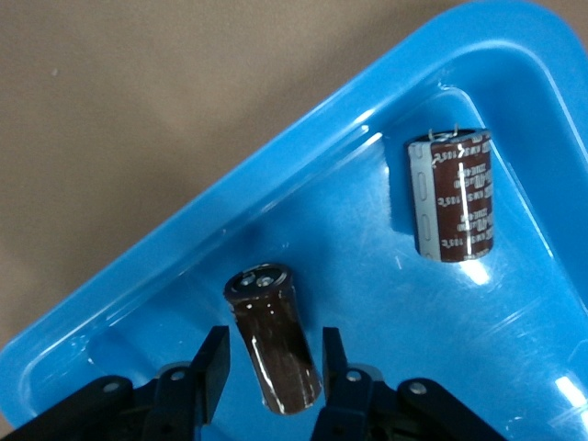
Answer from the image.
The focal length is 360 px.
Where in the image do you see a brown capacitor, and how far from the camera (in inches)?
Answer:
<276, 349>, 5.6 inches
